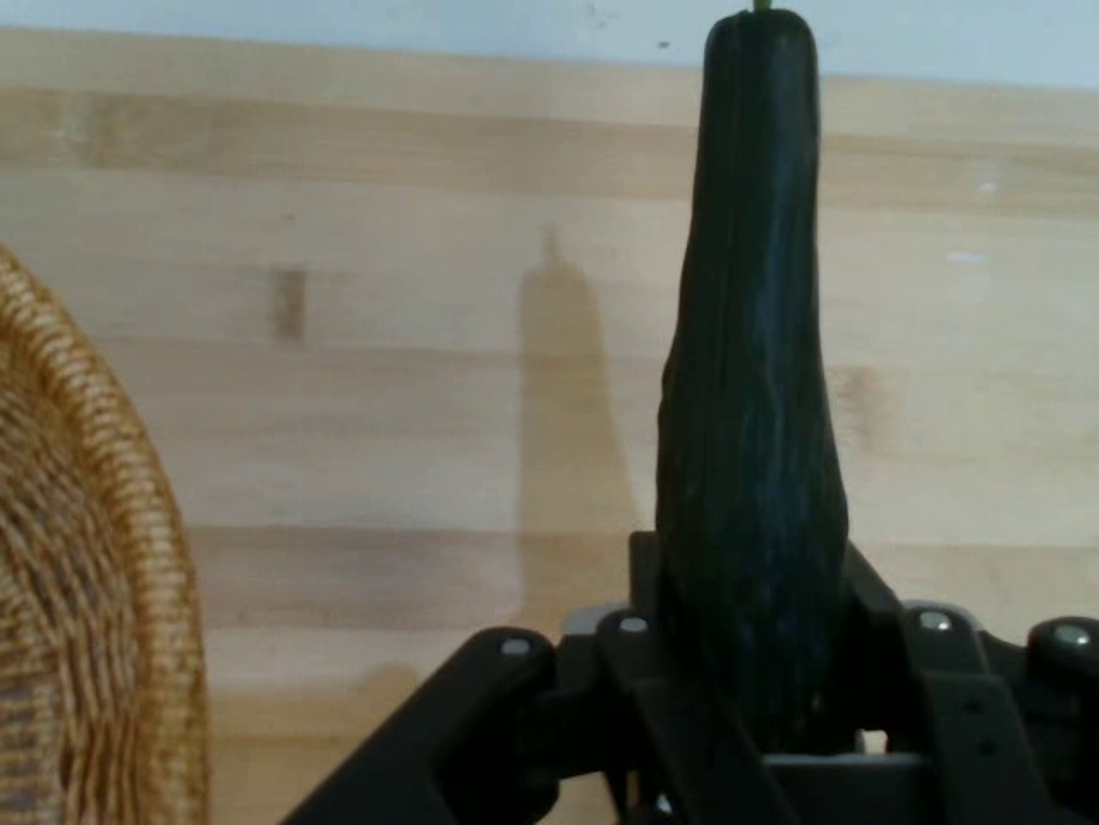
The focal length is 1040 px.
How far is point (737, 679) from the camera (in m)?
0.142
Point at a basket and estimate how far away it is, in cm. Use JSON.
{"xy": [100, 635], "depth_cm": 23.2}
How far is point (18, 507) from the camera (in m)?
0.240
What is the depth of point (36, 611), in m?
0.236
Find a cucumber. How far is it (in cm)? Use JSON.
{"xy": [749, 482], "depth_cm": 14.7}
